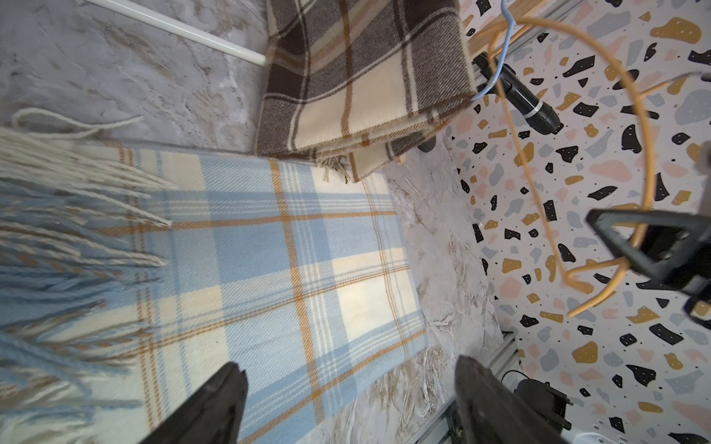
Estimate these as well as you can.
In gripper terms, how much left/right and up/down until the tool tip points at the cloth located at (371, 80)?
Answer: 2.2 centimetres to the right and 10.2 centimetres up.
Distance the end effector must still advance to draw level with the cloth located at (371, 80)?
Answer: 24.7 centimetres.
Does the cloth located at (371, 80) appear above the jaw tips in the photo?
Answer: Yes.
